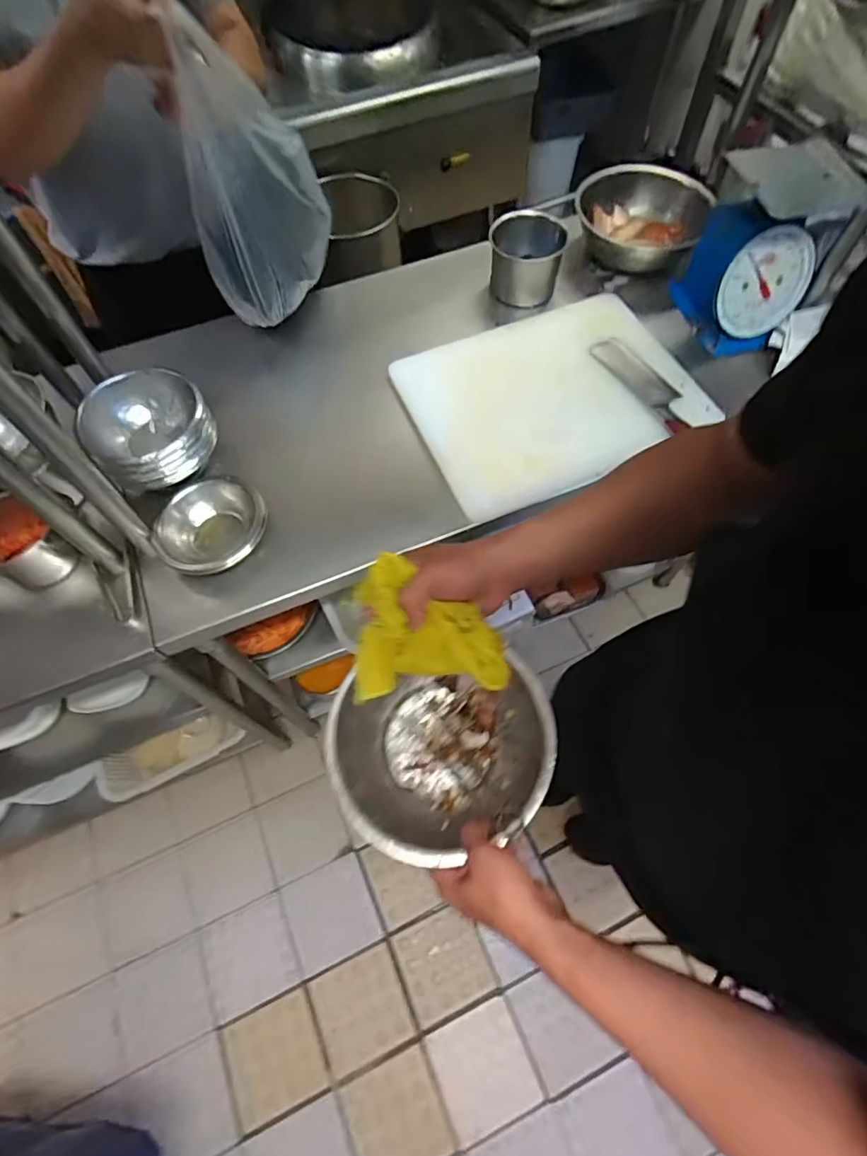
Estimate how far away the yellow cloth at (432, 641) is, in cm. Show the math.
Edge pixels: (356, 665), (509, 665)
Real span ≈ 12.9 cm
Span in the image = 509 - 356 = 153 px
Focal length ≈ 540 px
Depth = focal length · real span / span in the image = 540 · 12.9 / 153 = 45.5 cm
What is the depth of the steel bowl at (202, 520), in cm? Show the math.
Edge pixels: (152, 526), (267, 526)
Real span ≈ 16.0 cm
Span in the image = 267 - 152 = 115 px
Depth = focal length · real span / span in the image = 540 · 16.0 / 115 = 75.1 cm
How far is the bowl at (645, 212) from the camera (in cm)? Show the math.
Edge pixels: (574, 203), (715, 203)
Real span ≈ 26.4 cm
Span in the image = 715 - 574 = 141 px
Depth = focal length · real span / span in the image = 540 · 26.4 / 141 = 101.1 cm
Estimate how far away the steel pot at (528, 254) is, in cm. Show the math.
Edge pixels: (528, 209), (528, 311)
Real span ≈ 18.3 cm
Span in the image = 311 - 209 = 102 px
Depth = focal length · real span / span in the image = 540 · 18.3 / 102 = 96.9 cm
